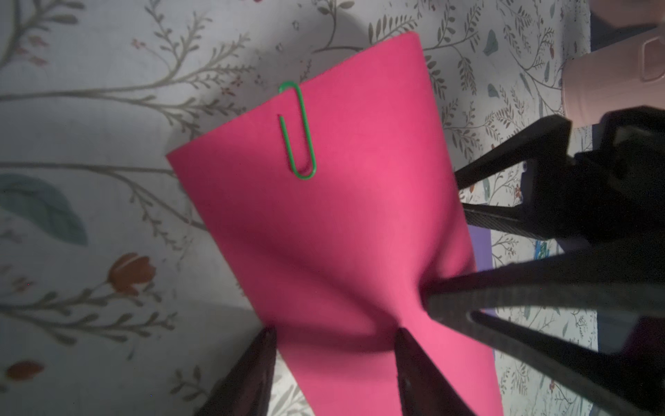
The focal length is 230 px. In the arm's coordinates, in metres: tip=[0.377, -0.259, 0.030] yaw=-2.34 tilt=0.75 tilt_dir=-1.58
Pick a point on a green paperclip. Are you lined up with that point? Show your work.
Green paperclip: pixel (298, 133)
Spot straight below the gripper: (332, 339)
Offset right in the image ~ -0.019 m
Offset up in the image ~ 0.074 m
Image right, in the arm's axes = (cos(yaw), sin(yaw)) = (cos(-2.34), sin(-2.34)) = (-0.696, -0.718)
Image up, in the arm's axes = (-sin(yaw), cos(yaw)) = (0.718, -0.696)
Move = offset right * image right + offset up * image up = -0.019 * (-0.696, -0.718) + 0.074 * (0.718, -0.696) = (0.066, -0.038) m
Goal = tip + move = (0.377, -0.259) + (0.066, -0.038) = (0.443, -0.297) m
Length of the move = sqrt(0.066**2 + (-0.038)**2) = 0.076 m
Lined up (within 0.02 m)? 0.076 >= 0.02, so no
